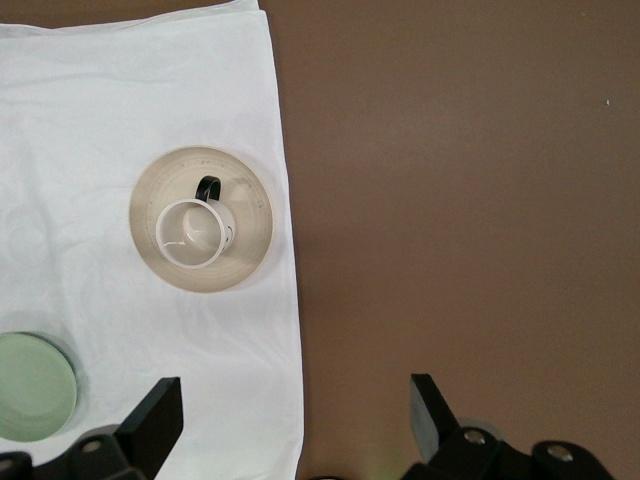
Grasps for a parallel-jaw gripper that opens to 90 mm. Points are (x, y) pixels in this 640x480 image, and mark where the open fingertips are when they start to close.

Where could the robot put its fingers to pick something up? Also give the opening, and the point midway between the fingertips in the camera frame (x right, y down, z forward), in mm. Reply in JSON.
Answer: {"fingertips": [[174, 187], [190, 221]], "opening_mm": 53, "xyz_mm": [-201, -53, 555]}

